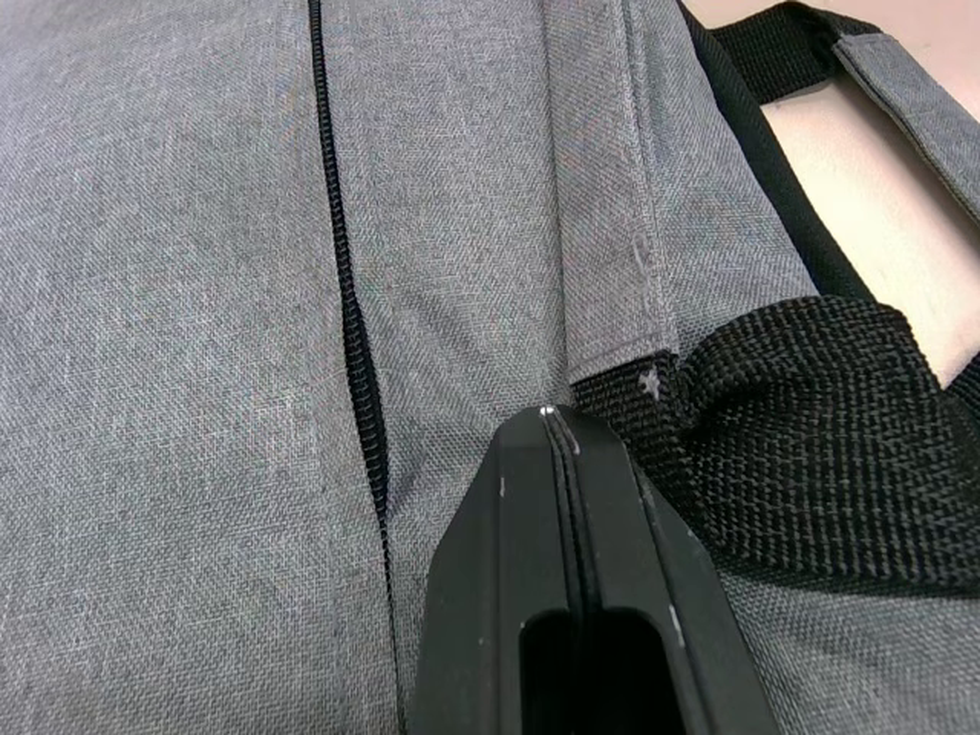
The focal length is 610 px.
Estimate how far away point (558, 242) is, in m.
0.110
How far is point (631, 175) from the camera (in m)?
0.103
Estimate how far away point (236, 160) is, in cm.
12.3
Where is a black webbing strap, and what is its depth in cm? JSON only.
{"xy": [804, 440], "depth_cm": 8.1}
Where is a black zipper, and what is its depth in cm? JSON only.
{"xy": [362, 382], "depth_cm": 10.0}
